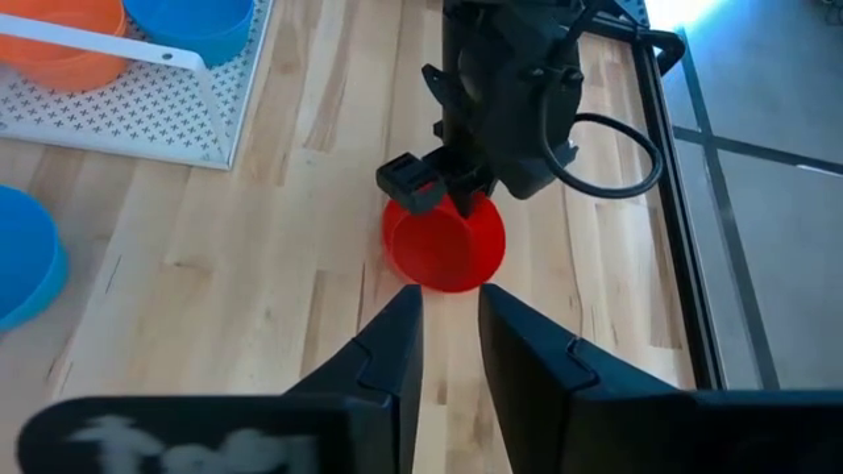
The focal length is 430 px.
(1) In which direction and by how much should the end effector translate sideways to align with the orange bowl at (69, 70)?
Solution: 12 inches to the left.
(2) Within 2 inches, is the end effector aimed at the red mini bowl at (443, 248)? (Y/N)
Solution: N.
(3) How much space is there between your fingertips and the blue bowl at (33, 257)?
Solution: About 15 inches.
(4) How far should the end effector advance along its axis to be level with the red mini bowl at (443, 248)?
Solution: About 12 inches.
(5) How far should I advance the hand so its fingertips are level with the orange bowl at (69, 70)?
Solution: About 12 inches.
